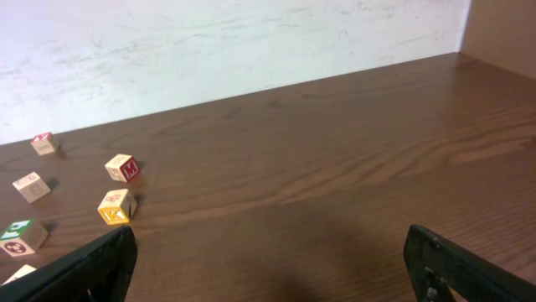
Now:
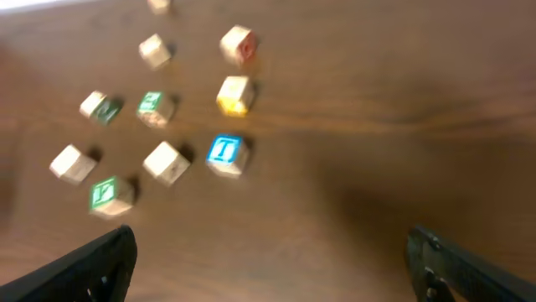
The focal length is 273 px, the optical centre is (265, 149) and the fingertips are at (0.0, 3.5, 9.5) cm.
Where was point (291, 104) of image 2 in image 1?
[171, 205]
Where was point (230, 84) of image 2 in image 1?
[110, 196]
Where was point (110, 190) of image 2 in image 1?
out of view
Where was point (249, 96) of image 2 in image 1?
[132, 206]
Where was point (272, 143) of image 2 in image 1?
[154, 241]
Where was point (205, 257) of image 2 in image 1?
out of view
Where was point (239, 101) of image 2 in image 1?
[120, 211]
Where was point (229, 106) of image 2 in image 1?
[109, 218]
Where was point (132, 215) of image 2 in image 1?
out of view
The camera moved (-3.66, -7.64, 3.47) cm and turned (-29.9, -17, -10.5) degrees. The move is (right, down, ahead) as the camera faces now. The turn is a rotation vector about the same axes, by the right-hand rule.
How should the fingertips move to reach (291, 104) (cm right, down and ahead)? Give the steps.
In image 1: (171, 205)
Lens distortion: small
Without the rotation = (171, 205) rotated by (29.9, 17, 10.5) degrees = (260, 49)
Disparity in y = 49 - 104 = -55 px
Pixels from centre = 49 - 149 = -100 px
Depth = (focal length × move down - pixels from centre × move ahead) / disparity = (273 × (-7.64) - (-100) × 3.47) / (-55) = (-2085.72 - (-347)) / (-55) = -1738.72 / (-55) = 31.6 cm
Right of the camera = (x - centre x) × depth / focal length = (291 - 265) × 31.6 / 273 = 3.0 cm
Down from the camera = (y - centre y) × depth / focal length = (104 - 149) × 31.6 / 273 = -5.2 cm
From the fingertips = (right, down, depth) - fingertips = (3.0, -5.2, 31.6) - (0.0, 3.5, 9.5) = (3.0, -8.7, 22.1) cm
Between the fingers? no
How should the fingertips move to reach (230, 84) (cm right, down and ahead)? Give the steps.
In image 1: (110, 196)
Lens distortion: small
Without the rotation = (110, 196) rotated by (29.9, 17, 10.5) degrees = (206, 30)
Disparity in y = 30 - 84 = -54 px
Pixels from centre = 30 - 149 = -119 px
Depth = (focal length × move down - pixels from centre × move ahead) / disparity = (273 × (-7.64) - (-119) × 3.47) / (-54) = (-2085.72 - (-412.93)) / (-54) = -1672.79 / (-54) = 31.0 cm
Right of the camera = (x - centre x) × depth / focal length = (230 - 265) × 31.0 / 273 = -4.0 cm
Down from the camera = (y - centre y) × depth / focal length = (84 - 149) × 31.0 / 273 = -7.4 cm
From the fingertips = (right, down, depth) - fingertips = (-4.0, -7.4, 31.0) - (0.0, 3.5, 9.5) = (-4.0, -10.9, 21.5) cm
Between the fingers? no
